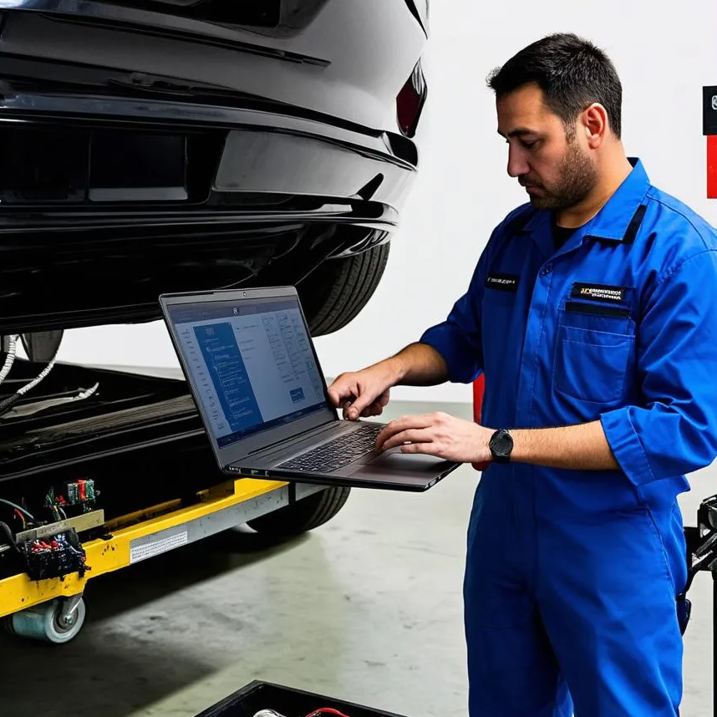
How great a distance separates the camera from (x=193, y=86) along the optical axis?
130 centimetres

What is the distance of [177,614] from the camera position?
2.67 m

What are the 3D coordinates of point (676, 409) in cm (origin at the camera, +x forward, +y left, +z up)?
(137, -42, -7)

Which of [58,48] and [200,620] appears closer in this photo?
[58,48]

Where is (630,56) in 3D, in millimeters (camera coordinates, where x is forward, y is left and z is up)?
(5051, -1340, 1488)

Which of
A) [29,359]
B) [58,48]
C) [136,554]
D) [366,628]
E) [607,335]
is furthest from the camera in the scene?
[29,359]

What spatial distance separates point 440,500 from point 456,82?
2.68 m

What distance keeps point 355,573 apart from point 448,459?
63.9 inches

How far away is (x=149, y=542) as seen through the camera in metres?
1.99

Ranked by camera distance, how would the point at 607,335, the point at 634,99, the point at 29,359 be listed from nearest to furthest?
the point at 607,335
the point at 29,359
the point at 634,99

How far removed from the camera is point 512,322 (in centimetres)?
161

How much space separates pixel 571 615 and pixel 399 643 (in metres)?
1.04

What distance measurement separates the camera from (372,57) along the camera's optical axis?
1611 millimetres

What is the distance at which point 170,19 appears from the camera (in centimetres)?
124

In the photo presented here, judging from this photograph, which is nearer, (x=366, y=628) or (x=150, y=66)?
(x=150, y=66)

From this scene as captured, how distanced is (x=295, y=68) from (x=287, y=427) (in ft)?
1.83

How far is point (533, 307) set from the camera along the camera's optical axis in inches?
60.8

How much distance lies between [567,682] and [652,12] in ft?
13.9

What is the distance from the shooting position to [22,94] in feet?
3.77

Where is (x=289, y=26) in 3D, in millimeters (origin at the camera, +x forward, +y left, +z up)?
(1394, 93, 449)

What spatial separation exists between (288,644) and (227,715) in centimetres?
91

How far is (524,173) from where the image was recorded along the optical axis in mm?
1518

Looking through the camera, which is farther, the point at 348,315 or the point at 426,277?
the point at 426,277
